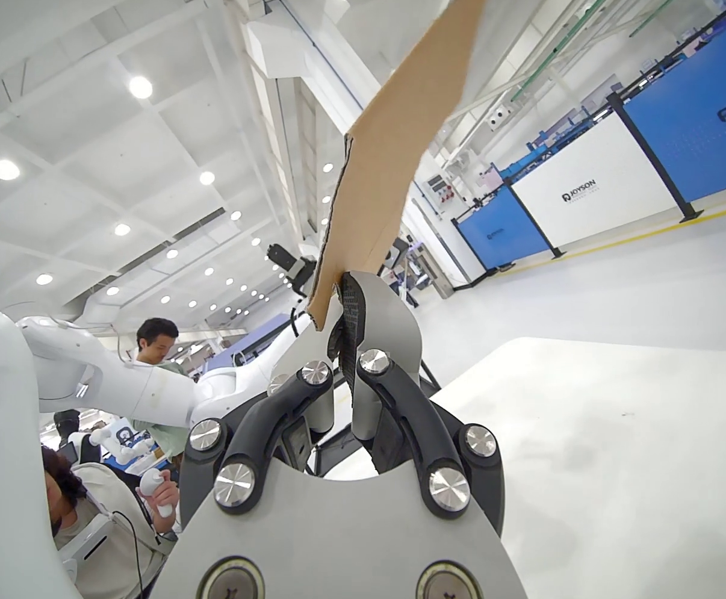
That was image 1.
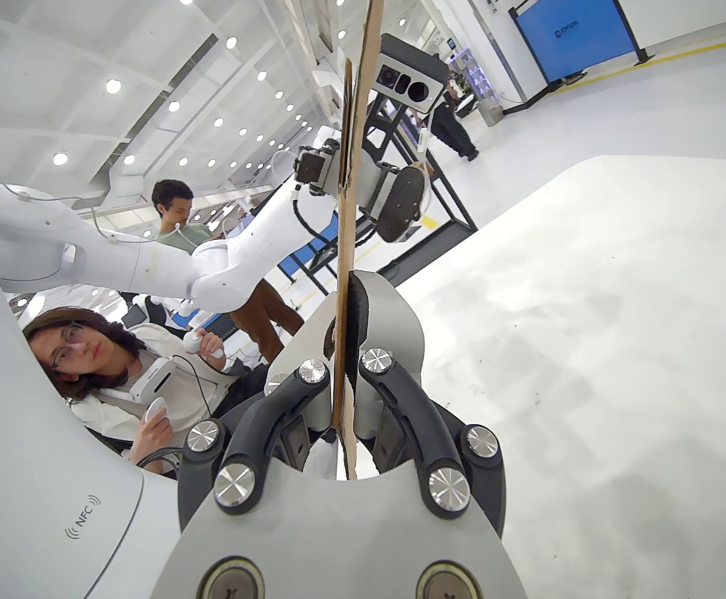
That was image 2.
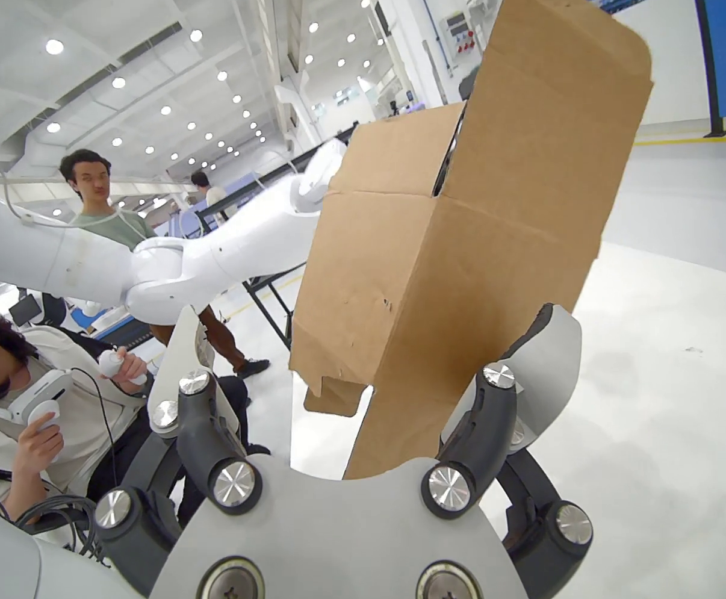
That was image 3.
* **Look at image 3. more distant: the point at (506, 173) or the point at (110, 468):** The point at (110, 468).
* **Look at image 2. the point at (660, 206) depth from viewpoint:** 12.5 in.
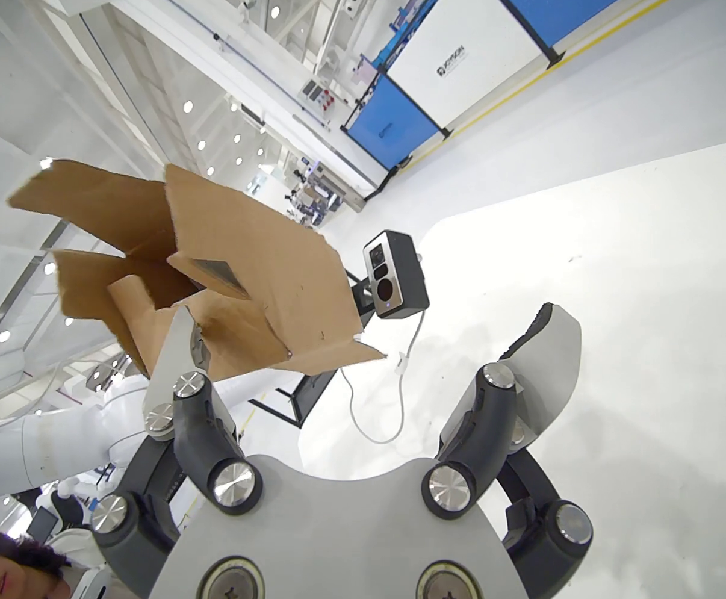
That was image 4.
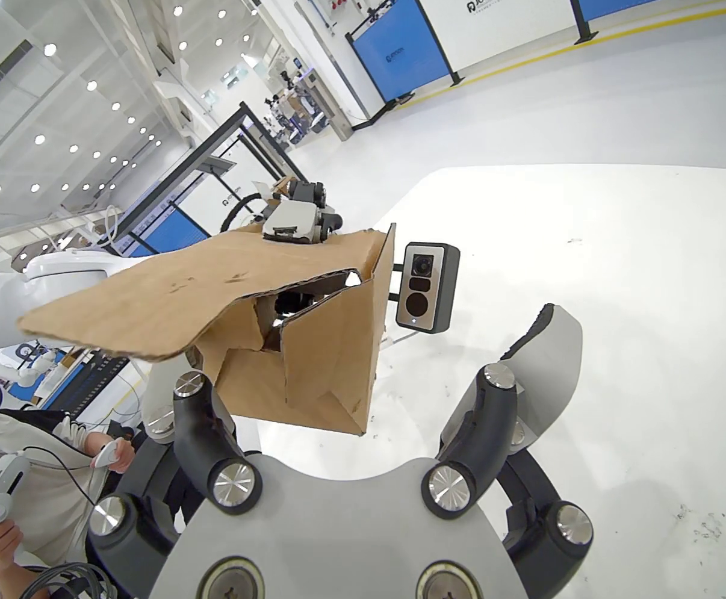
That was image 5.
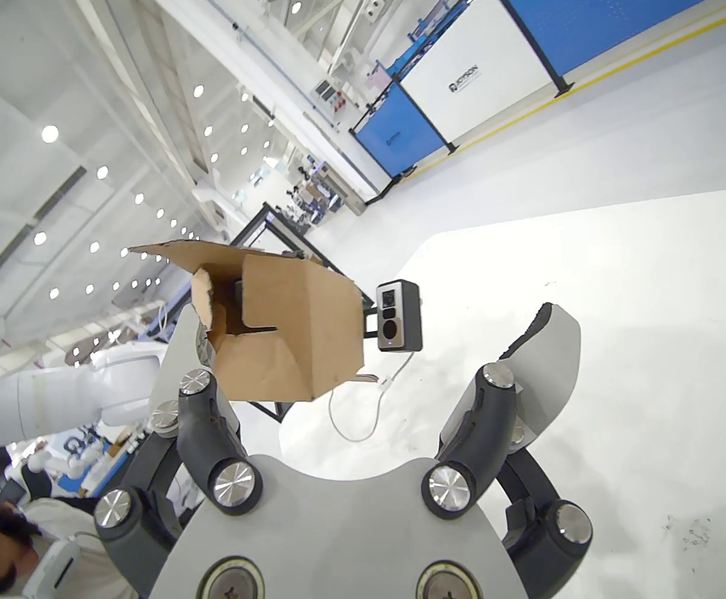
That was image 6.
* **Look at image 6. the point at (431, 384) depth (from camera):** 15.9 in.
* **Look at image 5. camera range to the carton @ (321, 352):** 4.1 in.
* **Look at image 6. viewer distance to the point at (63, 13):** 81.1 in.
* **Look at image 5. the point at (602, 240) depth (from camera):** 11.8 in.
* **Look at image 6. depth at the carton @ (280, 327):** 6.3 in.
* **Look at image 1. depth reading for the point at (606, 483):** 11.4 in.
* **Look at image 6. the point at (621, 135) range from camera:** 59.1 in.
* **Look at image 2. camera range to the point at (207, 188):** 210.8 in.
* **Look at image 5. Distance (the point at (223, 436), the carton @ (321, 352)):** 1.6 in.
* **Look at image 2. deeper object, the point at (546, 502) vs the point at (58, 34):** The point at (58, 34).
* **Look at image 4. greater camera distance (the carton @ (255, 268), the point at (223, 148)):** The point at (223, 148).
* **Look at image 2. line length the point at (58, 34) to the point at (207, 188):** 128.6 in.
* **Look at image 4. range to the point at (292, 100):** 130.5 in.
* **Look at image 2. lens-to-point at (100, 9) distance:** 87.2 in.
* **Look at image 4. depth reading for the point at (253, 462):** 2.6 in.
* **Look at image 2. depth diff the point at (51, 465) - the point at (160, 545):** -1.5 in.
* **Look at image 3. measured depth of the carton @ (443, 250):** 4.2 in.
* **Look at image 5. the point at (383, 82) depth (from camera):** 142.6 in.
